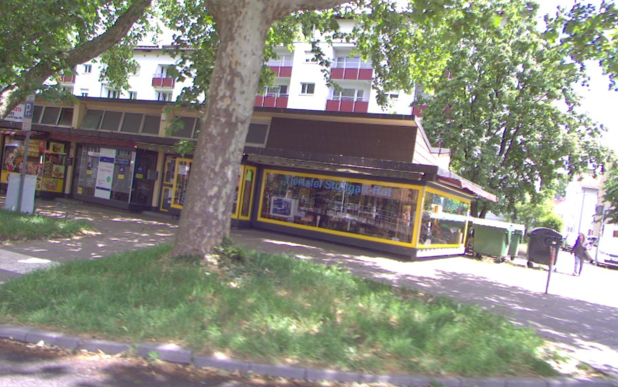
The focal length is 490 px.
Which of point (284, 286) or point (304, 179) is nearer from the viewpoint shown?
point (284, 286)

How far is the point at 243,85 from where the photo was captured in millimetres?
6900

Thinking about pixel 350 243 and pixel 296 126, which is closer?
pixel 350 243

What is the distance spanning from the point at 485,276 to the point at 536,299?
247 centimetres

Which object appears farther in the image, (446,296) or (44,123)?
(44,123)

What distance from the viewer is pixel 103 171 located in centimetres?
1793

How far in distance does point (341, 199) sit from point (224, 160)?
9132 millimetres

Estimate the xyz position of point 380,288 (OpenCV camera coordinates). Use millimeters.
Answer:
(1200, 1555, 8205)

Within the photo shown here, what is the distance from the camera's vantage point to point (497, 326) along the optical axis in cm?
651

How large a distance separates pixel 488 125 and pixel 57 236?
22.7 metres

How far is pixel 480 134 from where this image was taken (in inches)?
943

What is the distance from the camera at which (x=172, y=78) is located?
26.7 ft

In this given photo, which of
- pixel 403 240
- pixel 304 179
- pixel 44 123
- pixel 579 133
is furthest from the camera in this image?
pixel 579 133

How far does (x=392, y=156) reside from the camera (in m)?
14.7

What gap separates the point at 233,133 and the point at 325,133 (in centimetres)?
888

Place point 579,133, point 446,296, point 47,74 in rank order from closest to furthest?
point 446,296 → point 47,74 → point 579,133

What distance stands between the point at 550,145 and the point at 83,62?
1951 cm

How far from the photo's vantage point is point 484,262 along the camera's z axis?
1676 cm

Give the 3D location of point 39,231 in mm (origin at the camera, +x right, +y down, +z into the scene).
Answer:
(-5382, 718, 9527)

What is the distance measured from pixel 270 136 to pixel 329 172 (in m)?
2.87

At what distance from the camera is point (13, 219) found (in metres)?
9.63

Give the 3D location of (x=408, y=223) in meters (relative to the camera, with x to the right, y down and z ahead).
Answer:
(2.77, 0.80, 13.56)

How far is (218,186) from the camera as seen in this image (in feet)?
22.6
